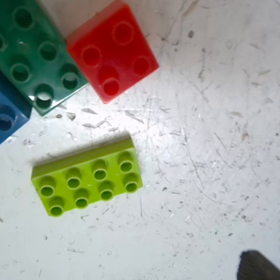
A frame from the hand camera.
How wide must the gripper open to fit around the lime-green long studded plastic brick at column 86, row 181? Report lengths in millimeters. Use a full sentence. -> Edge to edge, the lime-green long studded plastic brick at column 86, row 181 spans 33 millimeters.
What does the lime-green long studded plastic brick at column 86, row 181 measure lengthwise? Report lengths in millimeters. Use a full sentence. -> The physical length of the lime-green long studded plastic brick at column 86, row 181 comes to roughly 60 millimeters.
